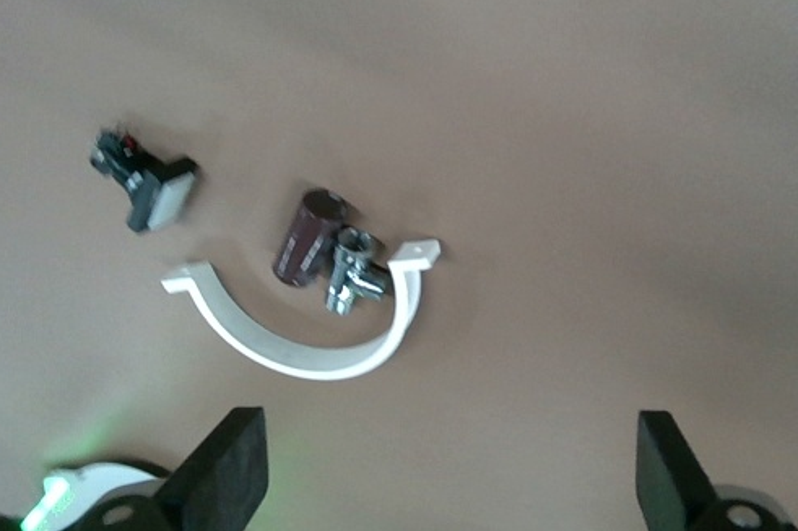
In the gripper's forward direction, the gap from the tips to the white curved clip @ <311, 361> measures 27.8 cm.
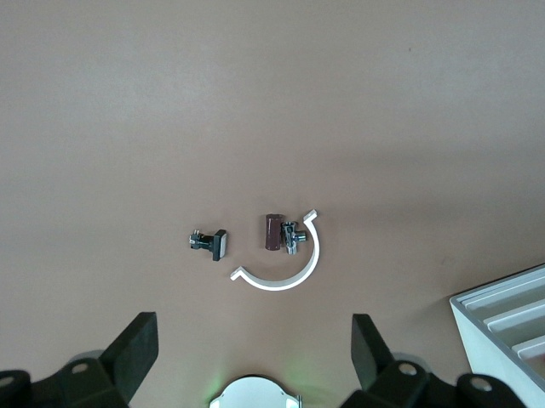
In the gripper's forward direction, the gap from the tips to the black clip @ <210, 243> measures 42.5 cm.
